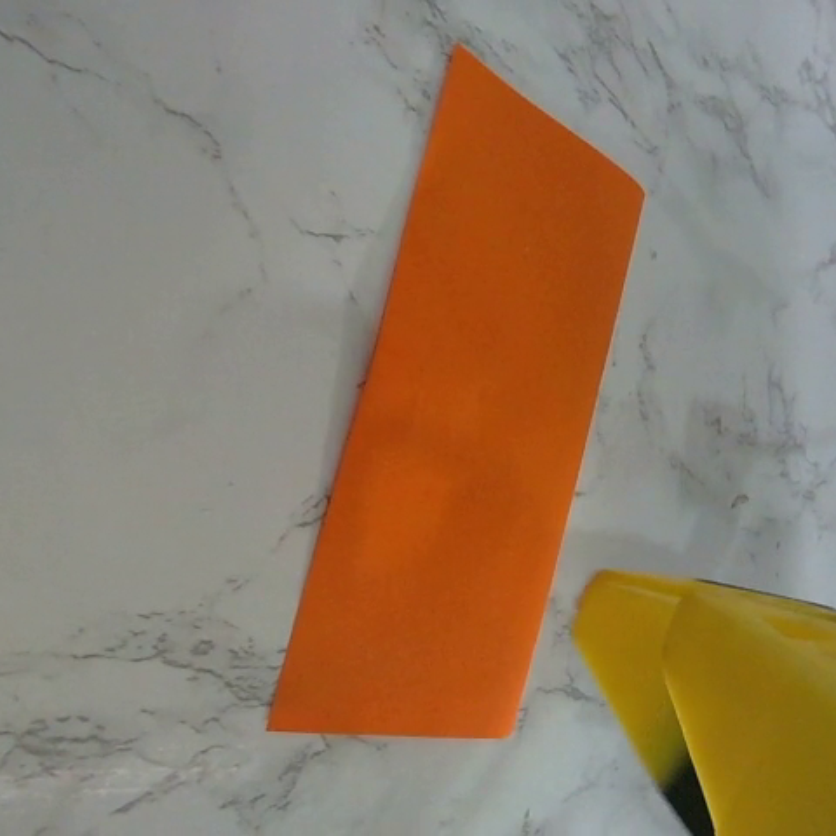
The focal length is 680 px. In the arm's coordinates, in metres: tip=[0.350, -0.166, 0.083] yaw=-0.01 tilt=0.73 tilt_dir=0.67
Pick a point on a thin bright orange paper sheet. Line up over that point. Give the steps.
Thin bright orange paper sheet: at (438, 544)
Spot straight below the gripper: (144, 522)
Error right in the image ≈ 0.089 m
Error up in the image ≈ -0.017 m
Image right, in the arm's axes = (cos(yaw), sin(yaw)) = (cos(-0.01), sin(-0.01)) = (1.000, -0.010)
Image up, in the arm's axes = (-sin(yaw), cos(yaw)) = (0.010, 1.000)
Move = error right × image right + error up × image up = 0.089 × (1.000, -0.010) + (-0.017) × (0.010, 1.000) = (0.089, -0.018) m
Goal = tip + move = (0.350, -0.166) + (0.089, -0.018) = (0.439, -0.184) m
Length of the move = √(0.089² + (-0.018)²) = 0.091 m
Lined up before the move (within 0.02 m)? 0.091 ≥ 0.02, so no
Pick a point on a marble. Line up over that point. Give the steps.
Marble: at (82, 239)
Spot straight below the gripper: (144, 522)
Error right in the image ≈ -0.014 m
Error up in the image ≈ 0.062 m
Image right, in the arm's axes = (cos(yaw), sin(yaw)) = (cos(-0.01), sin(-0.01)) = (1.000, -0.010)
Image up, in the arm's axes = (-sin(yaw), cos(yaw)) = (0.010, 1.000)
Move = error right × image right + error up × image up = -0.014 × (1.000, -0.010) + 0.062 × (0.010, 1.000) = (-0.013, 0.062) m
Goal = tip + move = (0.350, -0.166) + (-0.013, 0.062) = (0.337, -0.104) m
Length of the move = √((-0.013)² + 0.062²) = 0.063 m
Lined up before the move (within 0.02 m)? 0.063 ≥ 0.02, so no
